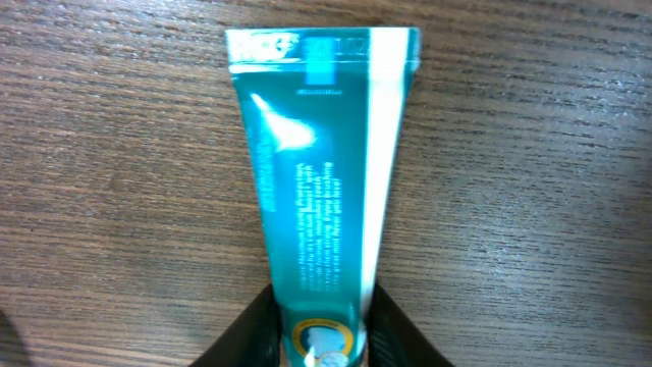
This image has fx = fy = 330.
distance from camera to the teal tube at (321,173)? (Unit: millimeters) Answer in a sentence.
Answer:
It's roughly 64 millimeters from the lens.
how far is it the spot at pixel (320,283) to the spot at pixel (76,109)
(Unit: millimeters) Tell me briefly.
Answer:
About 64 millimeters.
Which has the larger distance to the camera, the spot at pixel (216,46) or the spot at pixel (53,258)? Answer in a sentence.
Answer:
The spot at pixel (53,258) is farther.
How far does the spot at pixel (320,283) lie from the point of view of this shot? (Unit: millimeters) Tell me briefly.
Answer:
Maybe 74 millimeters.
